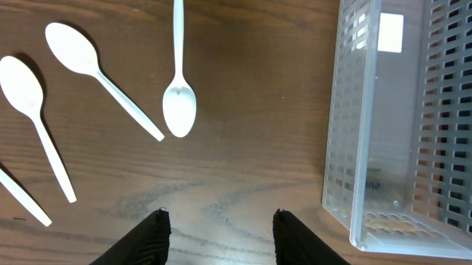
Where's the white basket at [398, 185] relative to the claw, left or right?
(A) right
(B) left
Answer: A
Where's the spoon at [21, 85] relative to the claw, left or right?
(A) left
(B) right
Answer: A
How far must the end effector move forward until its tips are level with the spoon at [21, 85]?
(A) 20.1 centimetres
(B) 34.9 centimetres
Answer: A
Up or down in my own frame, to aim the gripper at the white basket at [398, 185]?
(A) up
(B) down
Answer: B
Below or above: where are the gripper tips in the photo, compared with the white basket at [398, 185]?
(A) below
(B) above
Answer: A
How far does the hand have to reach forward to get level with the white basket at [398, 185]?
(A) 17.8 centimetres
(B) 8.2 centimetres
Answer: A
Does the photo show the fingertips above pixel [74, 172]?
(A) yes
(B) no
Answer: B
